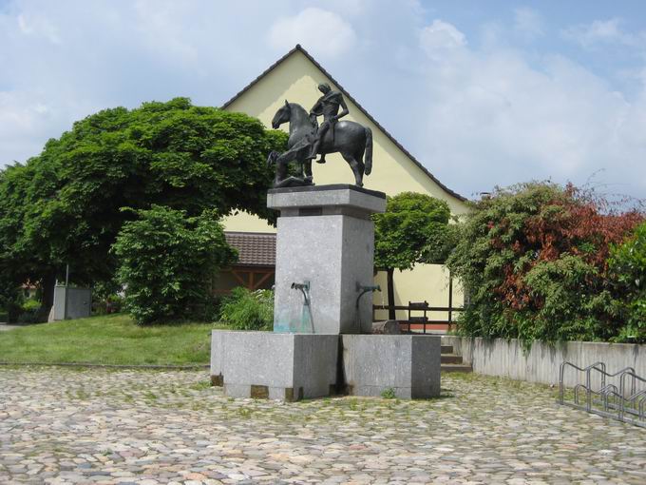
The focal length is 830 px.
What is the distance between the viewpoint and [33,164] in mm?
38625

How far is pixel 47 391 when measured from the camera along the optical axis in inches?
502

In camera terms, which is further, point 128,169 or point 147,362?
point 128,169

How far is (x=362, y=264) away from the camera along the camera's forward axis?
1379 centimetres

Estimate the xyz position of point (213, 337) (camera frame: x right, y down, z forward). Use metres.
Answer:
(-1.77, 1.53, 13.34)

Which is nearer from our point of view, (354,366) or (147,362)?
(354,366)

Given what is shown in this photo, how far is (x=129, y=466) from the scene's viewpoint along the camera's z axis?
715 cm

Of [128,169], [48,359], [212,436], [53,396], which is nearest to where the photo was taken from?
[212,436]

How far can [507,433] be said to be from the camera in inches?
374

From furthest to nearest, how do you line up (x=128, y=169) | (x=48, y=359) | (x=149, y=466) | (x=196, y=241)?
(x=128, y=169) > (x=196, y=241) > (x=48, y=359) > (x=149, y=466)

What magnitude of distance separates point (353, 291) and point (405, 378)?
1777 mm

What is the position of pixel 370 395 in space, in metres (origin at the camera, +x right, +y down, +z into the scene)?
(0.72, 2.33, 12.62)

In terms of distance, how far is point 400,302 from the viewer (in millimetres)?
44938

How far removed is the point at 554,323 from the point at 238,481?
35.6 feet

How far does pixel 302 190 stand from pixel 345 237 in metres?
1.07

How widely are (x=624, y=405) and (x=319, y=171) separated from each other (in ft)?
106

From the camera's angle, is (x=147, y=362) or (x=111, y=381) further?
(x=147, y=362)

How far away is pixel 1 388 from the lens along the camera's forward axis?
1302 cm

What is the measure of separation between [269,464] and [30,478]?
2009 millimetres

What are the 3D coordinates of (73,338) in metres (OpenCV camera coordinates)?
(-7.21, 2.76, 23.86)

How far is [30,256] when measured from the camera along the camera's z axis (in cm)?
3950

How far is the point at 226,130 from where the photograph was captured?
3183 centimetres

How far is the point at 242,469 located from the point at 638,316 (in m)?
9.42
